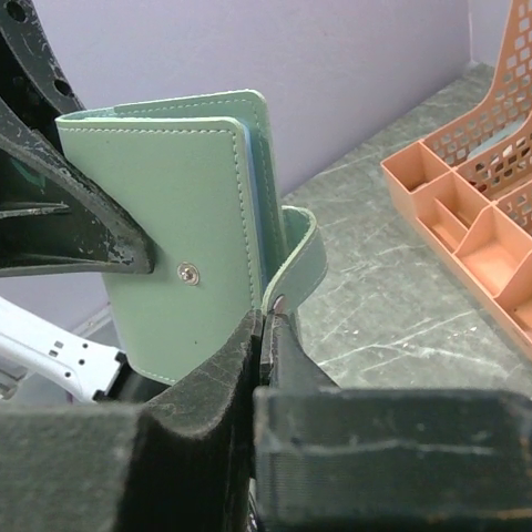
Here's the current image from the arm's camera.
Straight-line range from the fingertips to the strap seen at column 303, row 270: 2 centimeters.
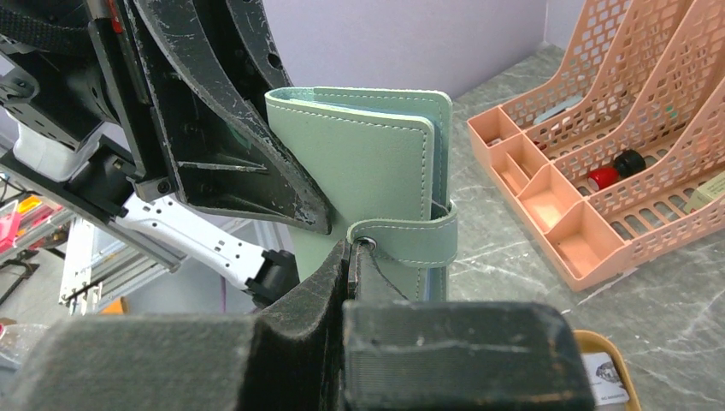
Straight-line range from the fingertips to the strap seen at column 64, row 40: 18 centimeters.
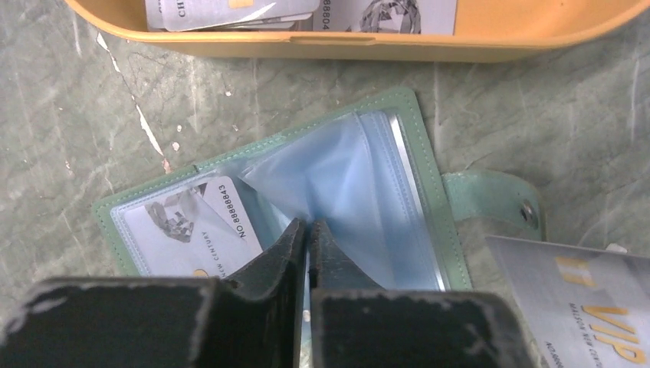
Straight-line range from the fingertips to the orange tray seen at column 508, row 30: 11 centimeters.
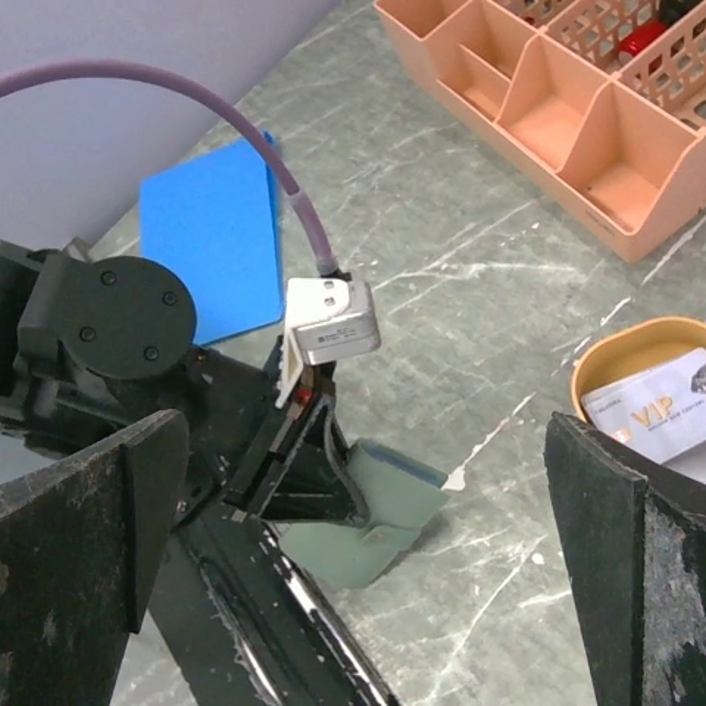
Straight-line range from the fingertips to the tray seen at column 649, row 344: 33 centimeters.
